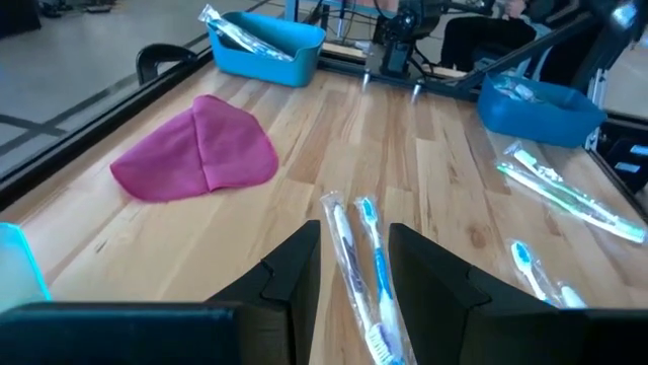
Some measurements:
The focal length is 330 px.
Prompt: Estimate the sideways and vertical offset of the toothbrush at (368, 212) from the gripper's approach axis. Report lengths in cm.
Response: right by 3.5 cm / down by 9.7 cm

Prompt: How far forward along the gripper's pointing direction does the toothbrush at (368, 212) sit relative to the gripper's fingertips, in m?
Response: 0.235 m

